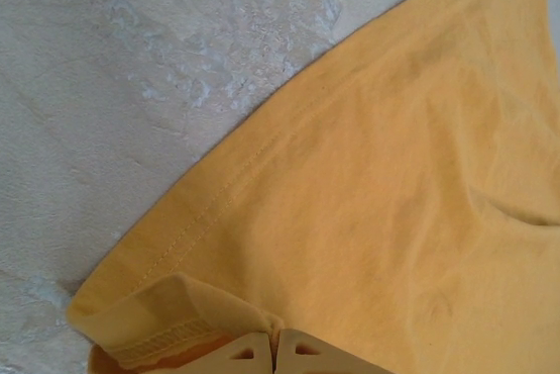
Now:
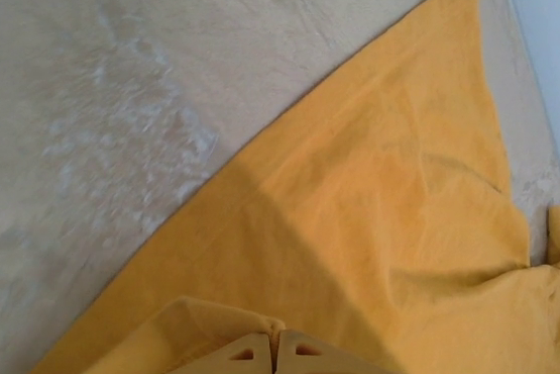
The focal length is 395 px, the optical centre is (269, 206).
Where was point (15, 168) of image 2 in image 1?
out of view
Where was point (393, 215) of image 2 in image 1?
[470, 133]
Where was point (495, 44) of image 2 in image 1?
[559, 4]
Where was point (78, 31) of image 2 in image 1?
out of view
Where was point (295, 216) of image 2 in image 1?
[395, 103]
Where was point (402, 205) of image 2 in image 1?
[477, 126]
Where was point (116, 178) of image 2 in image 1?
[269, 20]
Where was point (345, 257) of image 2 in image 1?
[432, 156]
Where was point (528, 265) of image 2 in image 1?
out of view
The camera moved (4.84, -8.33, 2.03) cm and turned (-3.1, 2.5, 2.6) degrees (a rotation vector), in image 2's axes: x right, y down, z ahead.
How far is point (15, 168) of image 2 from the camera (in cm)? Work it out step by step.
Same point in image 1: out of view, so can't triangulate
Estimated depth ≈ 13.2 cm
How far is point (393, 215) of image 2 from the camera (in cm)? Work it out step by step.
Same point in image 1: (470, 133)
Lens distortion: small
With the camera's turn undone = (470, 133) rotated by (3.1, -2.5, -2.6) degrees = (447, 104)
Parallax in y = 104 - 215 = -111 px
Pixels from centre = 104 - 206 = -102 px
Depth = (focal length × move down - pixels from centre × move ahead) / parallax = (395 × (-8.33) - (-102) × 2.03) / (-111) = (-3290.35 - (-207.06)) / (-111) = -3083.29 / (-111) = 27.8 cm
